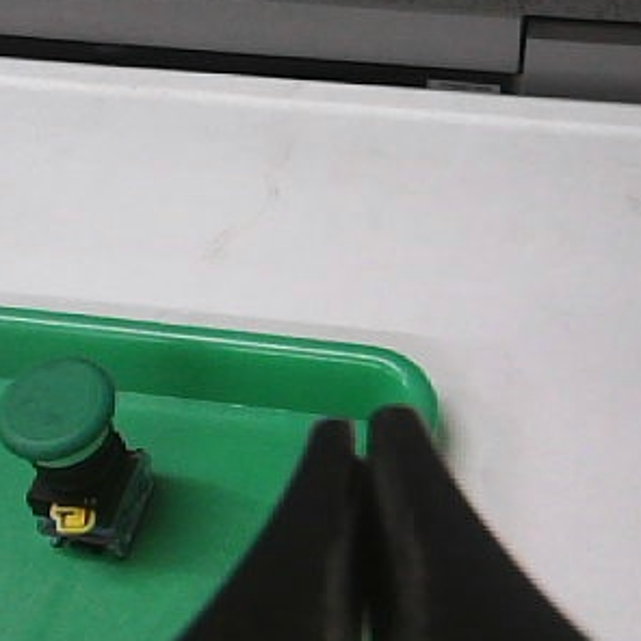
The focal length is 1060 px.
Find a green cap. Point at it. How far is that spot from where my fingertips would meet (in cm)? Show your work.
Where the fingertips would meet: at (382, 497), depth ≈ 11.7 cm
Green cap: at (55, 408), depth ≈ 34.9 cm
Ahead = object depth - fingertip depth = 34.9 - 11.7 = 23.2 cm
Right of the fingertips ≈ -10.1 cm
Down from the fingertips ≈ 3.5 cm
Distance = √(ahead² + right² + down²) = √(23.2² + (-10.1)² + 3.5²) = 25.5 cm
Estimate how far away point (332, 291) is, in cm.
47.7
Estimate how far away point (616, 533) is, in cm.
39.5
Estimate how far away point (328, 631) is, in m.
0.073
